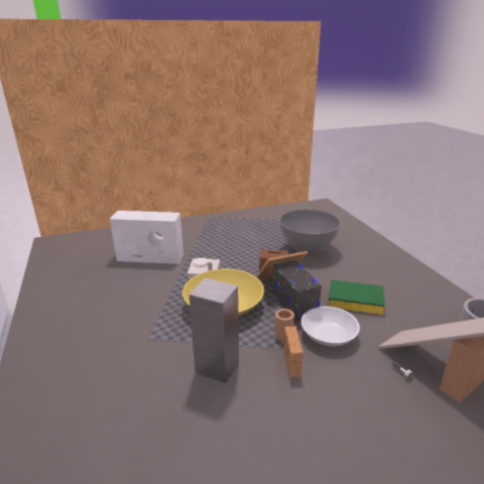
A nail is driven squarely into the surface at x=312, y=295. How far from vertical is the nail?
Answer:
About 90 degrees
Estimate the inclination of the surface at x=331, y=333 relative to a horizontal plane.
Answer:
About 0 degrees
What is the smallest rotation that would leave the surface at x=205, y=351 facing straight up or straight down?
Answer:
About 90 degrees
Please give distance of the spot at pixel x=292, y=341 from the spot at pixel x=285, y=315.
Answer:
About 86 mm
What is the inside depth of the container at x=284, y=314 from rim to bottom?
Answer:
About 41 mm
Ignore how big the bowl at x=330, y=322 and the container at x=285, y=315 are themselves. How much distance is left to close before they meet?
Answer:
About 15 mm
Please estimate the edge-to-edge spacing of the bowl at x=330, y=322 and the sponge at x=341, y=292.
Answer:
About 33 mm
